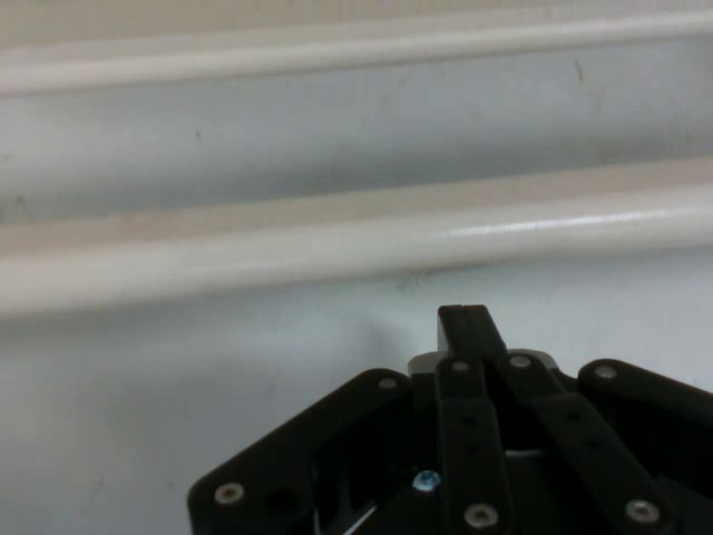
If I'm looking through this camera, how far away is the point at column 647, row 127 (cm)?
26.0 centimeters
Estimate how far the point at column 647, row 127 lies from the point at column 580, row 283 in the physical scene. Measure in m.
0.070 meters
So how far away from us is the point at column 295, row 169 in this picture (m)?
0.260 meters
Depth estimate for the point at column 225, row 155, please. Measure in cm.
26.1 centimeters
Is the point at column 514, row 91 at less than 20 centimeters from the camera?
nope
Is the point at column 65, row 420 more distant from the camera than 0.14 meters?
yep
